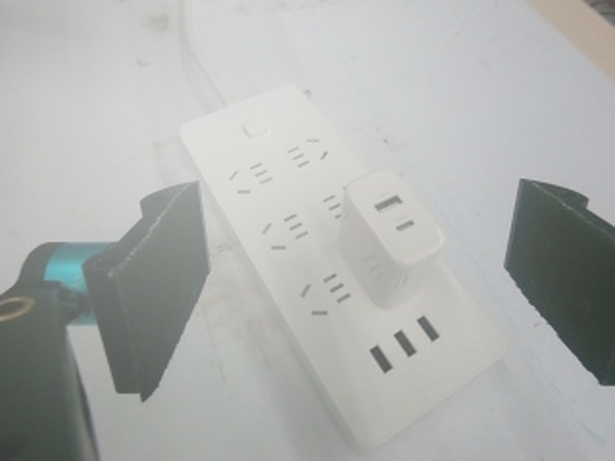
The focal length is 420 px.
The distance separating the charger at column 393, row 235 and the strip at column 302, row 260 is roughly 6.2 cm.
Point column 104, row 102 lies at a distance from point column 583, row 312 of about 33.1 cm.
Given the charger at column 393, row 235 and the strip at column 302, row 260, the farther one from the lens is the strip.
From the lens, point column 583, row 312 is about 8.4 cm away.
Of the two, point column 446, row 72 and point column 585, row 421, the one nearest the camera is point column 585, row 421.
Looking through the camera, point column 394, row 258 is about 16.3 cm away.
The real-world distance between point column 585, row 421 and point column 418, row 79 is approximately 25.7 cm.
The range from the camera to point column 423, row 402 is 18.0 cm.
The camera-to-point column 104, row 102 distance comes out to 31.5 cm.
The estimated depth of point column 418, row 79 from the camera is 33.0 cm.
